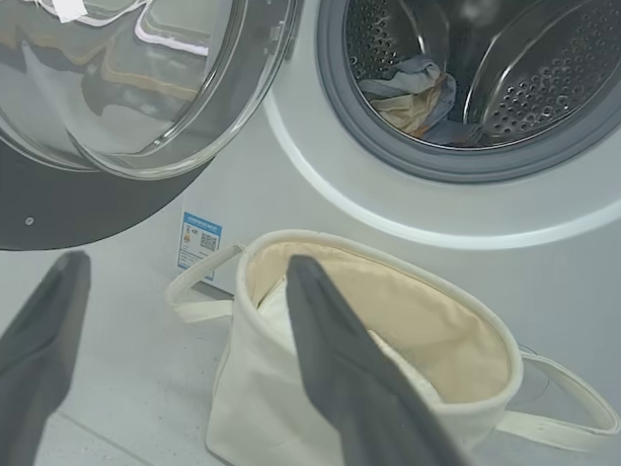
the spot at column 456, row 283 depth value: 0.68 metres
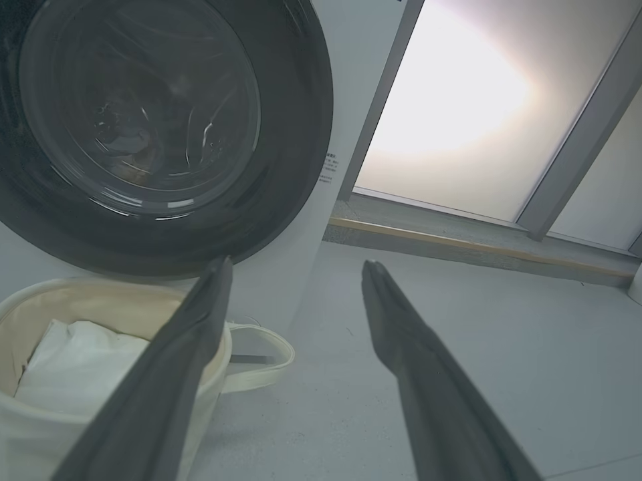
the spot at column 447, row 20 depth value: 1.42 metres
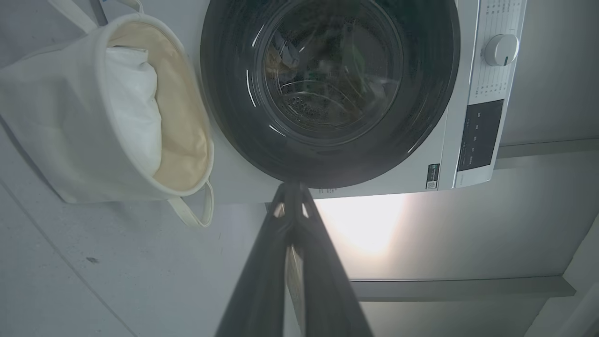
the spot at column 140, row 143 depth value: 0.48 metres
